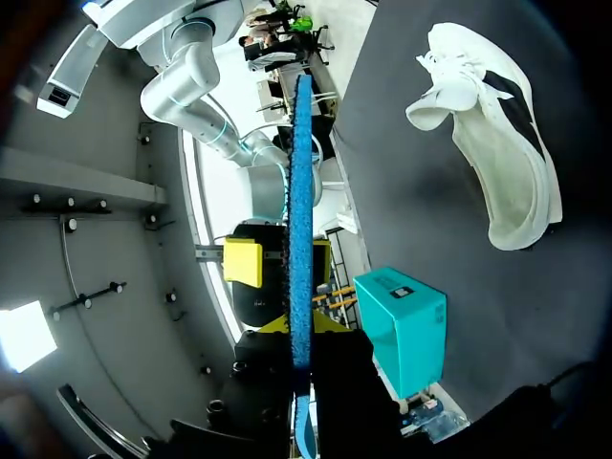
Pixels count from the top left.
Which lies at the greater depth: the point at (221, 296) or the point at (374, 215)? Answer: the point at (221, 296)
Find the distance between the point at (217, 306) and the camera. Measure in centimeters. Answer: around 280.8 centimeters
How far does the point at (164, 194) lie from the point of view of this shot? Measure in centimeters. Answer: around 264.6 centimeters
